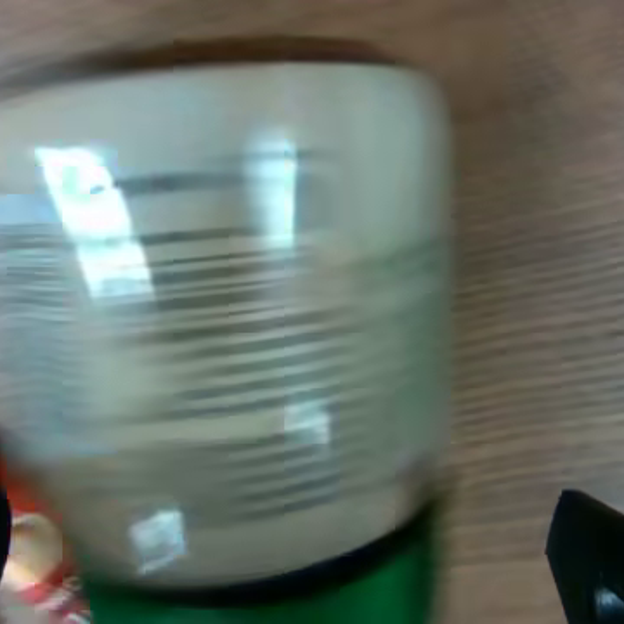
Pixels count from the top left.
The approach depth from the fingertips to the jar is about thirty-eight millimetres.
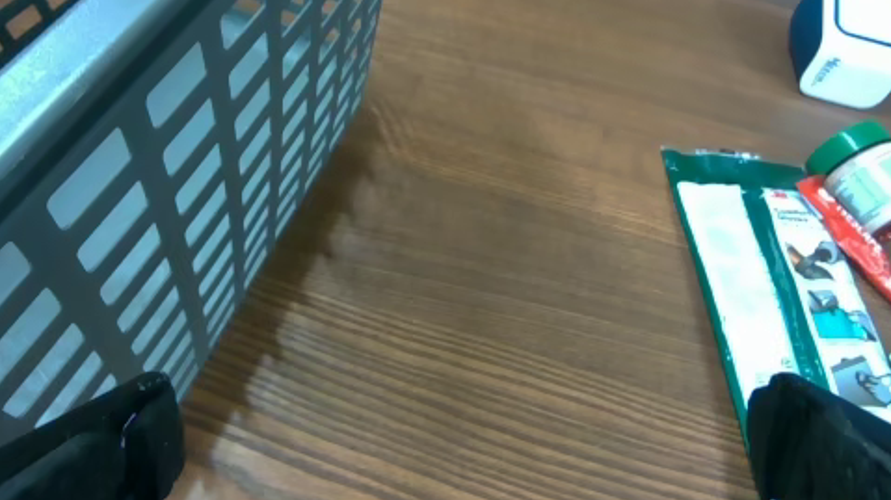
The approach depth from the fingertips to the green packet is about two hundred ninety-eight millimetres.
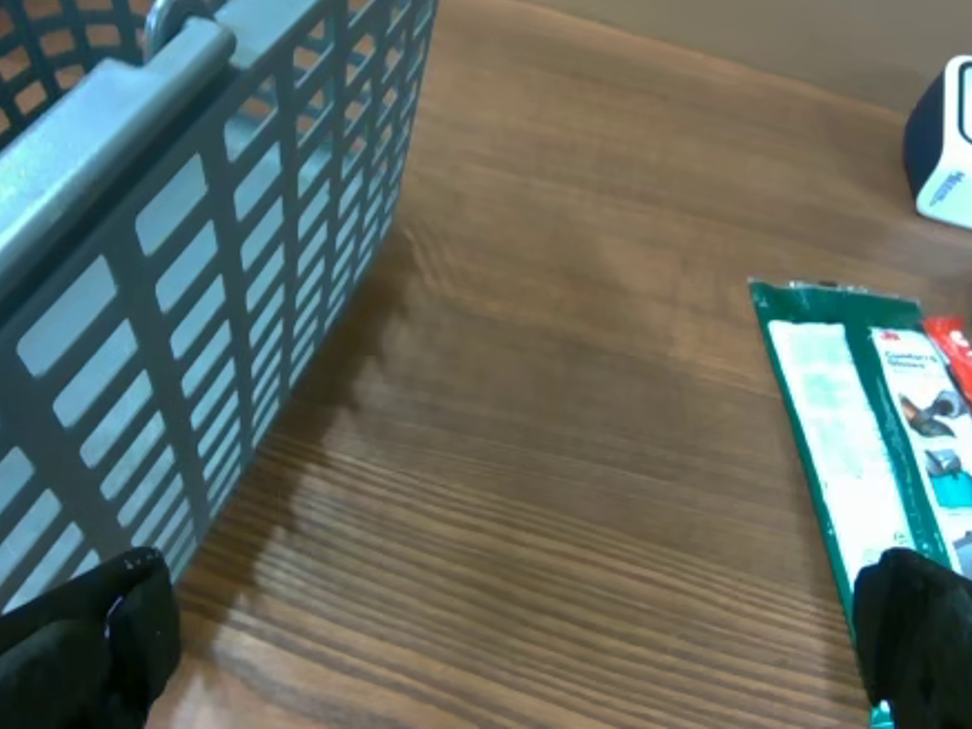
The approach depth from the fingertips to the basket at (147,263) is about ninety-two millimetres.
